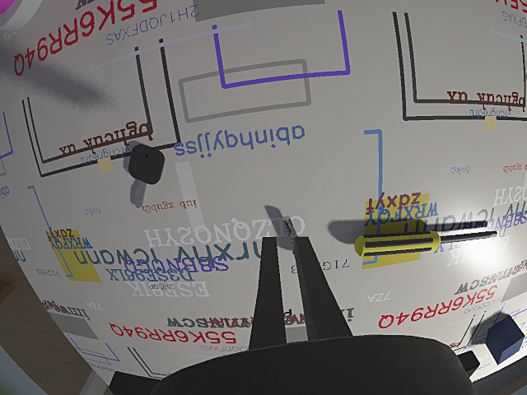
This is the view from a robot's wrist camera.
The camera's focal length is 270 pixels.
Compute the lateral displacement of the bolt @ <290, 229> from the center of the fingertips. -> Right by 0.009 metres
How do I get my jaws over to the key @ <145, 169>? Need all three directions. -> Left by 0.095 metres, up by 0.017 metres, forward by 0.070 metres
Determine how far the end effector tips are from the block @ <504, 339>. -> 0.371 metres
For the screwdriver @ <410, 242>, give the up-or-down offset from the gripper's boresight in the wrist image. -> Down by 0.033 metres
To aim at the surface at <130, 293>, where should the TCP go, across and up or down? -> Left by 0.144 metres, down by 0.113 metres
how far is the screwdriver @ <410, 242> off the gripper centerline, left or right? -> Right by 0.102 metres
